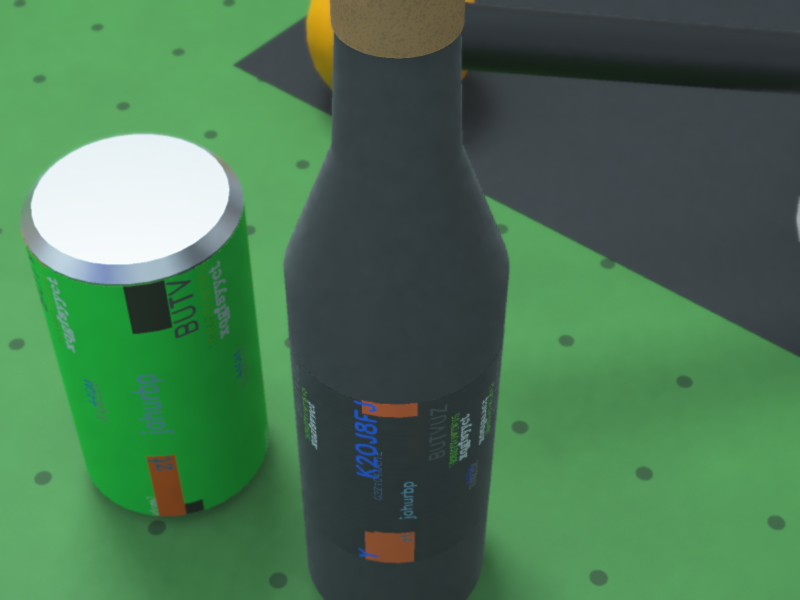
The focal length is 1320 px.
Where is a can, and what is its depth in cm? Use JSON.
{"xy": [152, 319], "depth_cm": 38.3}
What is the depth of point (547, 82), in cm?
63.3
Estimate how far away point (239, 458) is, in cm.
45.0
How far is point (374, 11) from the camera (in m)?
0.277
